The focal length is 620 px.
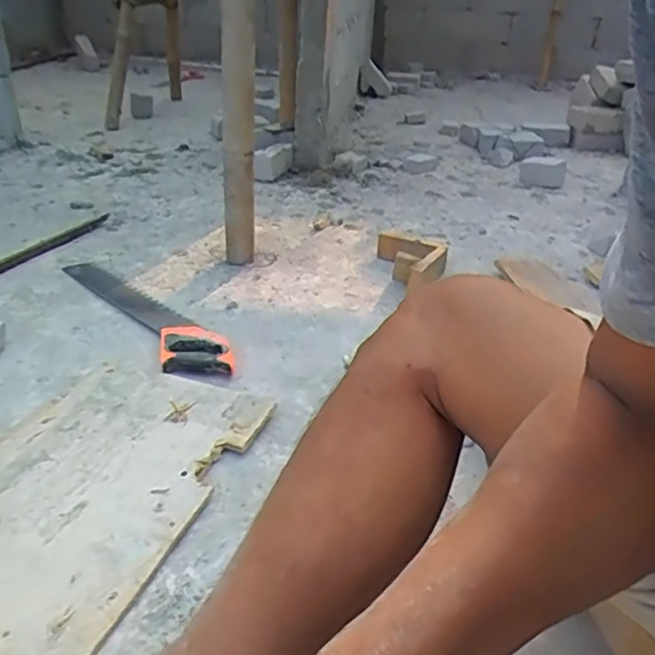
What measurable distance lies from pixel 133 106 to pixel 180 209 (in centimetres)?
110.8

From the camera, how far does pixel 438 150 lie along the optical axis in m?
2.234

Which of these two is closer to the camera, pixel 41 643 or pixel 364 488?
pixel 364 488

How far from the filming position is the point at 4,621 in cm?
58.0

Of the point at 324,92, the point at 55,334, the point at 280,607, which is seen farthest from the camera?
the point at 324,92

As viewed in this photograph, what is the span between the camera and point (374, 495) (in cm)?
48.2

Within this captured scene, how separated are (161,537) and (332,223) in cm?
105.9

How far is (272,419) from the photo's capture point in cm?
88.3

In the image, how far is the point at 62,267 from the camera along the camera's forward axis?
124.1 centimetres

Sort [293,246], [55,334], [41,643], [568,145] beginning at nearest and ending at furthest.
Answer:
[41,643], [55,334], [293,246], [568,145]

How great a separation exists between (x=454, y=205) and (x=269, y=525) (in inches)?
56.06

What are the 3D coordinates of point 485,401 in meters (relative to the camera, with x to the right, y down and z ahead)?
(0.127, 0.059, 0.500)

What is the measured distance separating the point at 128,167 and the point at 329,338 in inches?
44.12

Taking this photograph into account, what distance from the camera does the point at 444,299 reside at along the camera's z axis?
1.679 feet

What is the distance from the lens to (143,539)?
66.0cm

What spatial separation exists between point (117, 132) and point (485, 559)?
214.7cm

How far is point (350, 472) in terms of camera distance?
1.583 ft

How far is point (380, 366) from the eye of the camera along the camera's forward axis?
1.721ft

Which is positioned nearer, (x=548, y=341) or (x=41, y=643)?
(x=548, y=341)

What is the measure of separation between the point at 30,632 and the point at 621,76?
253.3cm

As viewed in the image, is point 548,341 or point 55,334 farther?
point 55,334

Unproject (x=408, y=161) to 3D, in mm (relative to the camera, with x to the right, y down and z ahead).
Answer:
(275, -559, 2101)

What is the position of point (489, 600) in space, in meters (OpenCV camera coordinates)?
(0.075, 0.127, 0.290)
